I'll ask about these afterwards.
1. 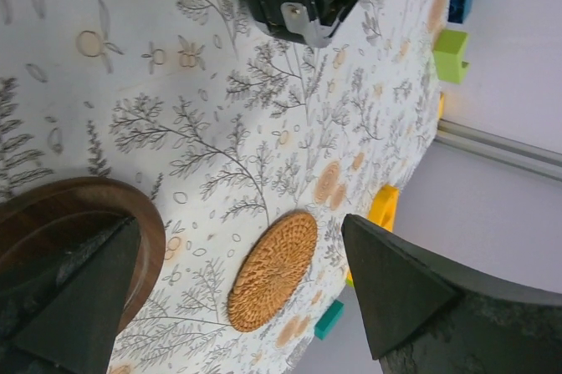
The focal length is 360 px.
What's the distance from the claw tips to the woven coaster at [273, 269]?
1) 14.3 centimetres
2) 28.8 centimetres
1)
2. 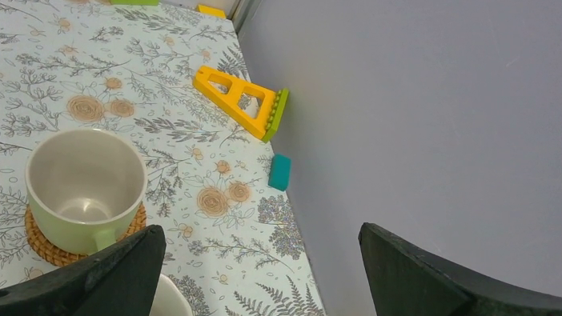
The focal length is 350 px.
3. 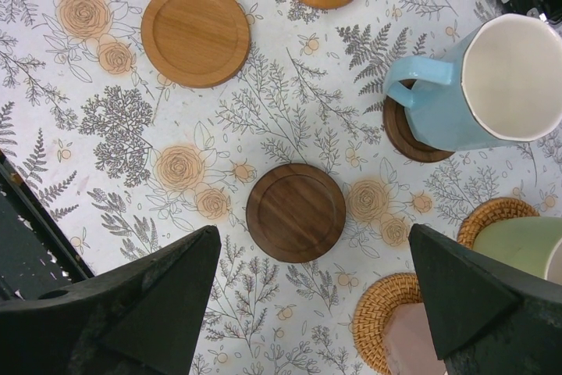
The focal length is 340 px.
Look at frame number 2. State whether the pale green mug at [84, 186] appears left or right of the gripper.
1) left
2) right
1)
